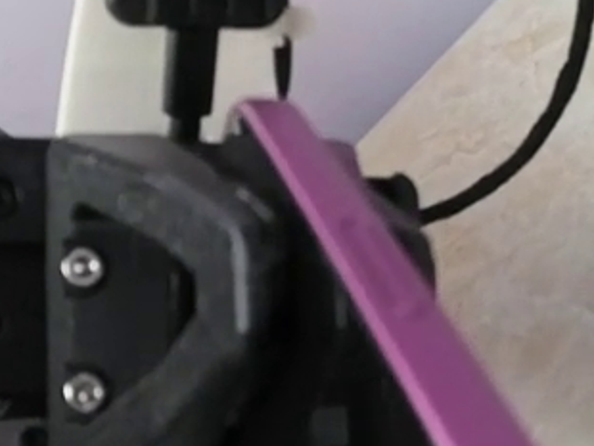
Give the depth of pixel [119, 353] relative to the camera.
15.9 centimeters
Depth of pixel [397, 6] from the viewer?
72.4 centimeters
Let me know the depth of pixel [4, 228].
17.1 centimeters
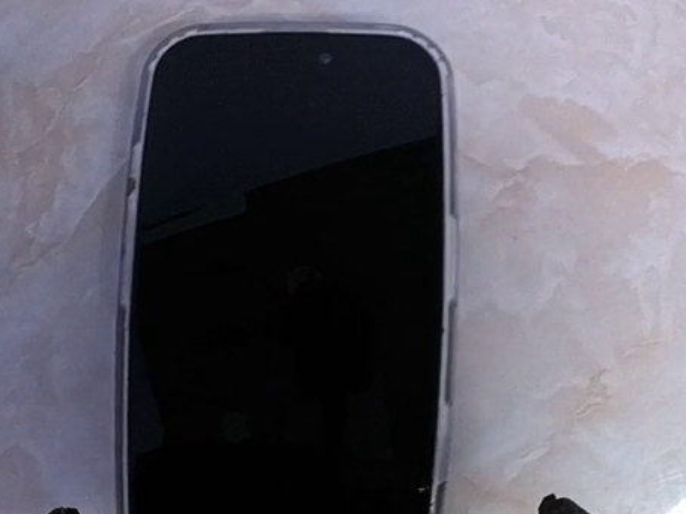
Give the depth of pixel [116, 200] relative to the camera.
12.7 centimeters
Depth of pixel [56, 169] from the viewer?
12.8 centimeters
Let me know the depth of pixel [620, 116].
13.4 centimeters
